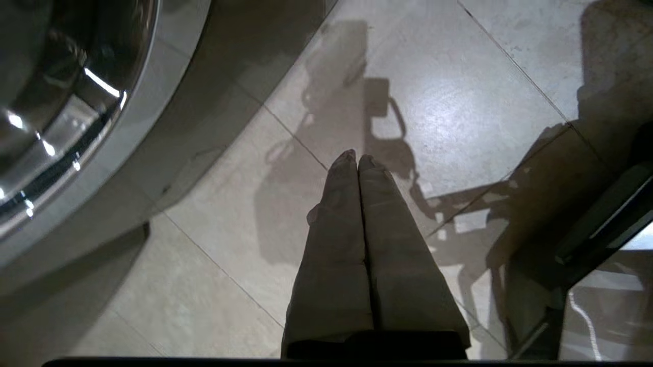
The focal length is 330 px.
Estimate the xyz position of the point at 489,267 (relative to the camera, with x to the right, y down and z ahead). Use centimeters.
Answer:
(29.8, 14.9, 59.9)

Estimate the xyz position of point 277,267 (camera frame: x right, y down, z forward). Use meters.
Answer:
(-0.101, 0.171, 0.695)

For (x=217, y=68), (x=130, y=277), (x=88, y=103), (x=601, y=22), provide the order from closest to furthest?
(x=88, y=103) < (x=217, y=68) < (x=601, y=22) < (x=130, y=277)

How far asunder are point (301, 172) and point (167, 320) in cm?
52.8

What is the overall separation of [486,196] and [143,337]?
34.26 inches

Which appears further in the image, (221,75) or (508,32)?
(508,32)

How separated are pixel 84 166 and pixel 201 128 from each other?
186mm

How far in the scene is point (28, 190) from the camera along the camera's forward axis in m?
0.245

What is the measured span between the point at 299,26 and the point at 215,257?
50.4 centimetres

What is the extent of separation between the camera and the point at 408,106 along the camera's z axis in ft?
1.810

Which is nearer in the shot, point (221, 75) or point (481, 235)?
point (221, 75)

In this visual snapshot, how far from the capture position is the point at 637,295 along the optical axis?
0.332 metres

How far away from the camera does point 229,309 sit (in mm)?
753

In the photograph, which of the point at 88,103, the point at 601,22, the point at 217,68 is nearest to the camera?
the point at 88,103

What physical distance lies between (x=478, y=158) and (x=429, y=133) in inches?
3.61

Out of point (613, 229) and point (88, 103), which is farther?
point (613, 229)

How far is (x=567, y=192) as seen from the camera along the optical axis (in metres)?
0.543

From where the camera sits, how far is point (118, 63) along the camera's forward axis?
224 millimetres

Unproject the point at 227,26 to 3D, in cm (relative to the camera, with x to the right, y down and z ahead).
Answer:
(-8.7, -14.2, 29.4)

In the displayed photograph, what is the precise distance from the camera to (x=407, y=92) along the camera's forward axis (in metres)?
0.545

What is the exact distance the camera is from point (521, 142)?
53.2 centimetres

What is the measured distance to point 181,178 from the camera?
1.737ft

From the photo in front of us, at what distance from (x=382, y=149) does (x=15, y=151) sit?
474 mm
